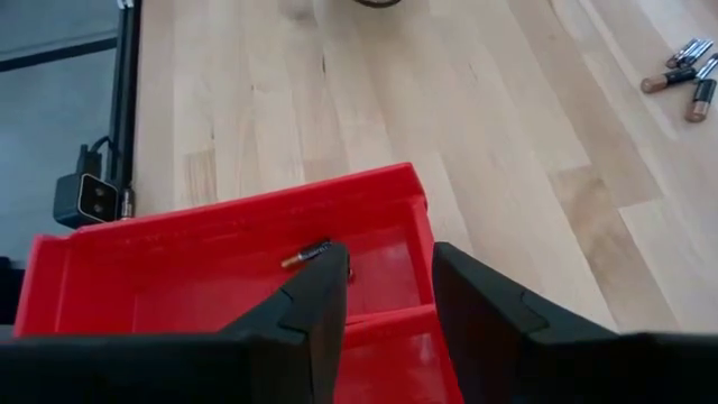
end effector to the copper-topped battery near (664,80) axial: 30.1 centimeters.
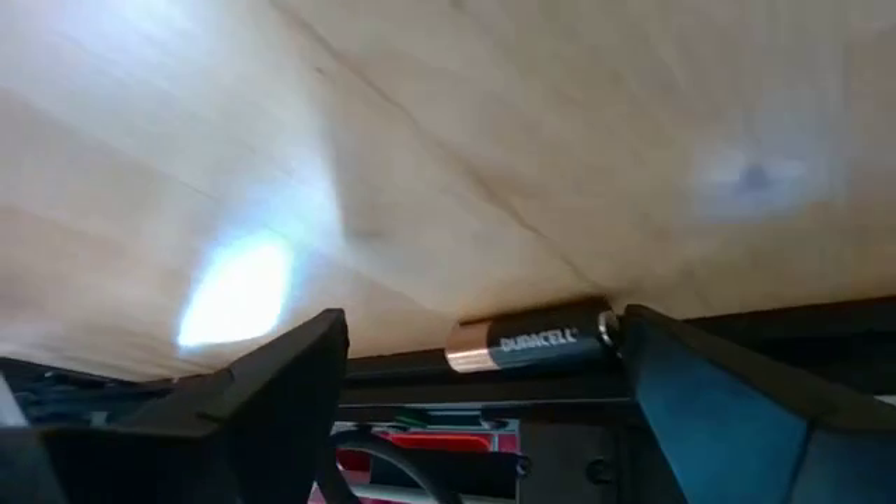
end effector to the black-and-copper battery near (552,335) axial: 0.7 centimeters.
